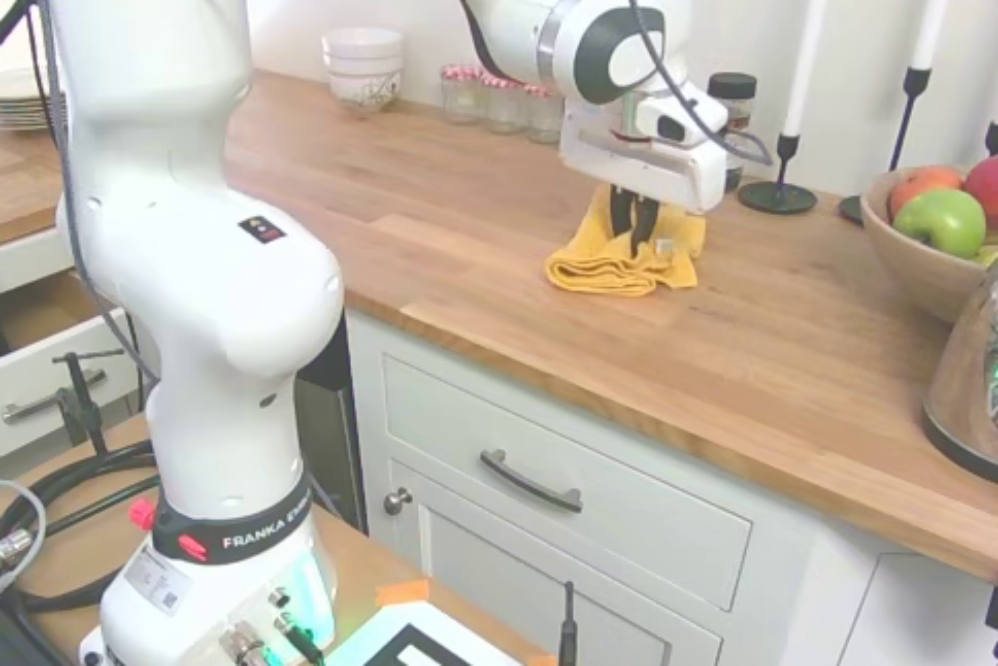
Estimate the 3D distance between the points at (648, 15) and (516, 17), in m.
0.120
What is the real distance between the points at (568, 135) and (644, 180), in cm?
10.9
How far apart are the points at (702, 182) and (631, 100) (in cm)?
10.8
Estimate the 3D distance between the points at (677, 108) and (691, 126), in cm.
2.8
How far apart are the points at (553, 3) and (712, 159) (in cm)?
22.0
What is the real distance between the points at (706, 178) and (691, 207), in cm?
4.1
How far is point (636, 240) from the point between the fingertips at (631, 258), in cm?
3.8
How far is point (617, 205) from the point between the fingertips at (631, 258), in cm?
7.3
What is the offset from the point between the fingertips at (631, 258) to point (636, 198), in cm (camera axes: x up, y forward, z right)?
5.9, -6.4, -0.9
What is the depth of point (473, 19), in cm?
77.2
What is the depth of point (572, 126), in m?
0.904
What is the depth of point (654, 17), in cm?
71.8
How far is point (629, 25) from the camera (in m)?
0.700
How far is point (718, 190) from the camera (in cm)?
82.4
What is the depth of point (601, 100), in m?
0.733
